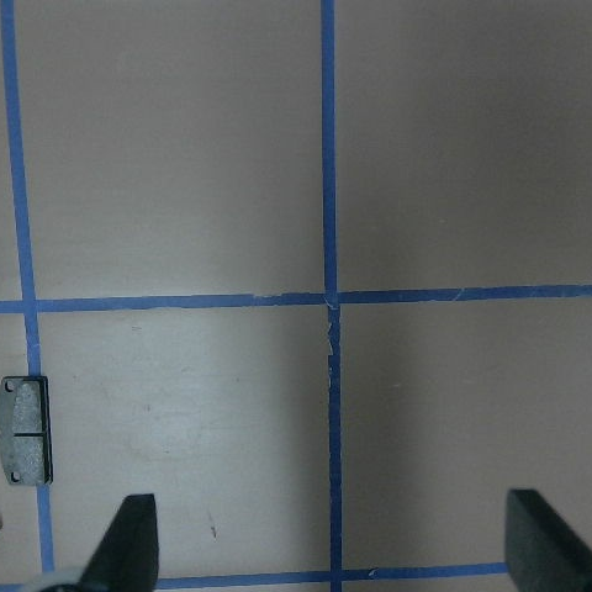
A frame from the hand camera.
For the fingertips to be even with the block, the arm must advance 29 cm.
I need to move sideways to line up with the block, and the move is 22 cm left.
